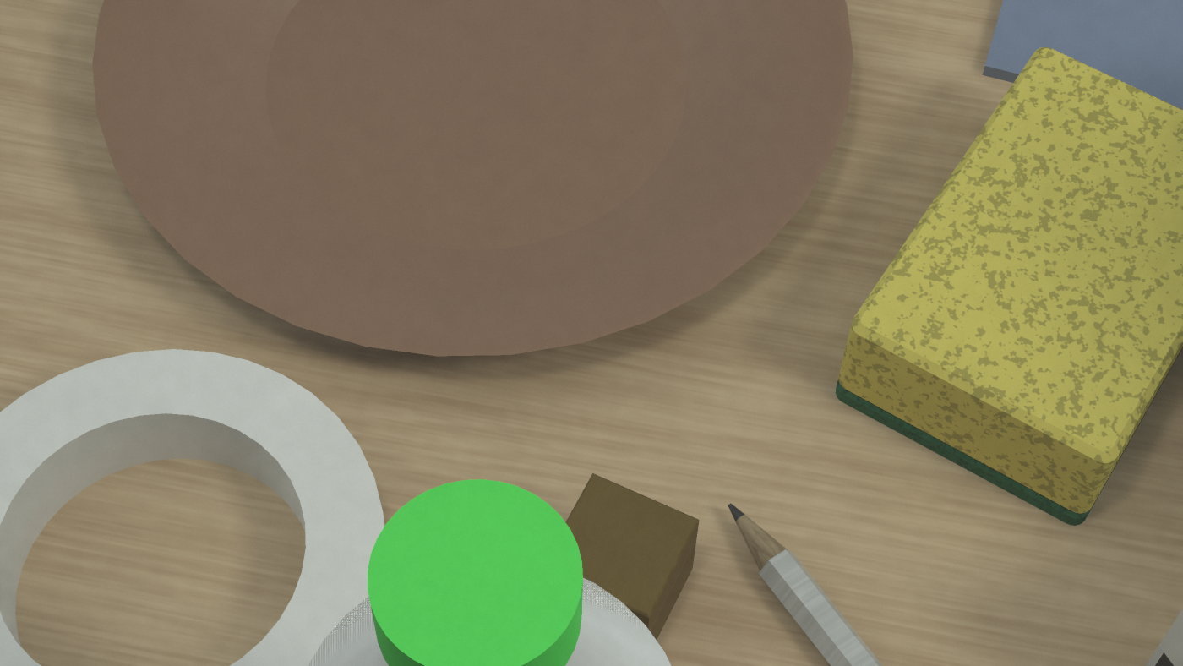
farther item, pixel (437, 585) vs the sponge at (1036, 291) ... the sponge at (1036, 291)
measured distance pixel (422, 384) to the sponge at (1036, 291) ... 16.5 centimeters
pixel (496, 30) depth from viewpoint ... 59.7 centimeters
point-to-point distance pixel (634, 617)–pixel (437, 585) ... 7.2 centimeters
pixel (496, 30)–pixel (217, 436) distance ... 16.3 centimeters
